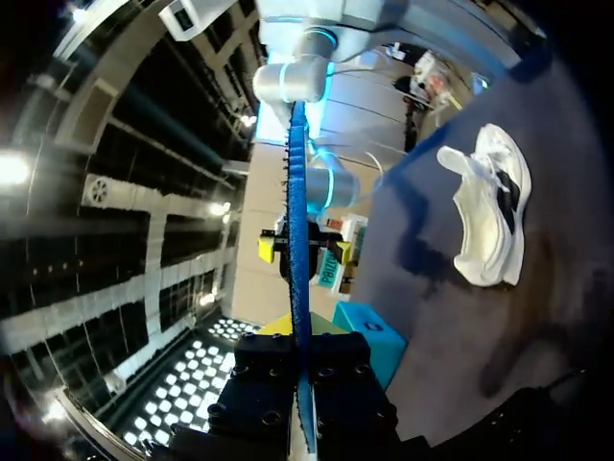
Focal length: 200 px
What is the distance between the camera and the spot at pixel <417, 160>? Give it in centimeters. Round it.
61
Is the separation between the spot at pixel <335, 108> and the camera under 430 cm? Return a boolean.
True
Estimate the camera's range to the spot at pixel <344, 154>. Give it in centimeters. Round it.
220
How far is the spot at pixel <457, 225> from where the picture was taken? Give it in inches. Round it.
14
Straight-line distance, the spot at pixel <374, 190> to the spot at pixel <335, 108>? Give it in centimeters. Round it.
170
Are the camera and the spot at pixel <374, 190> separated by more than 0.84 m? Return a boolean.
True
